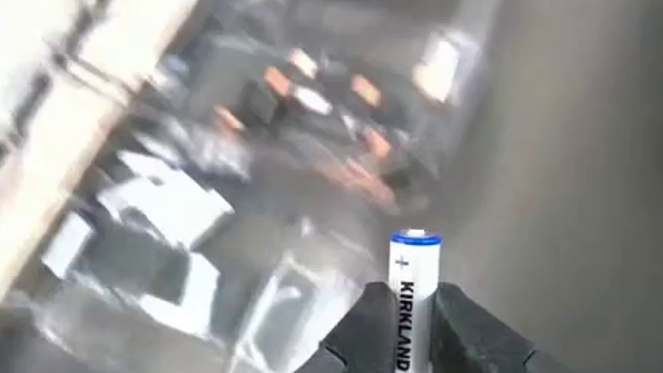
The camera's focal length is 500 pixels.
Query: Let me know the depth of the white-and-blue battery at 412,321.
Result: About 9.1 centimetres.
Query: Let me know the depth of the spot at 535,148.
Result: About 31.8 centimetres.
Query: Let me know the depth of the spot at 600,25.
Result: About 34.1 centimetres.
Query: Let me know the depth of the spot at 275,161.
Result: About 36.8 centimetres.
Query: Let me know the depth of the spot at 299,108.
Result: About 38.1 centimetres.
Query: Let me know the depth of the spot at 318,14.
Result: About 41.6 centimetres.
